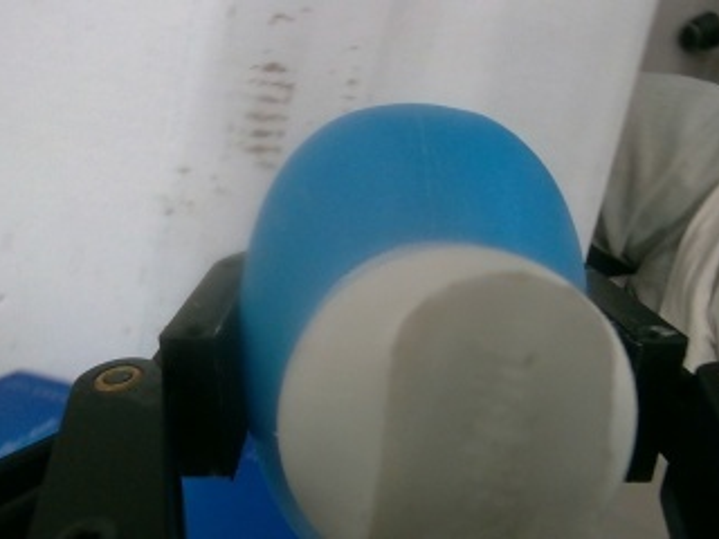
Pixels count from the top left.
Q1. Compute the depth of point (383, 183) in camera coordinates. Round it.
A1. 8 centimeters

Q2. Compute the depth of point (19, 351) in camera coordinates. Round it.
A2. 36 centimeters

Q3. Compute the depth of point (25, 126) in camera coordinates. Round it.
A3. 34 centimeters

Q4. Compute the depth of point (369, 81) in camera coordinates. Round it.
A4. 33 centimeters

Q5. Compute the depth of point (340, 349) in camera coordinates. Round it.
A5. 6 centimeters

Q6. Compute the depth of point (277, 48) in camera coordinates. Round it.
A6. 33 centimeters

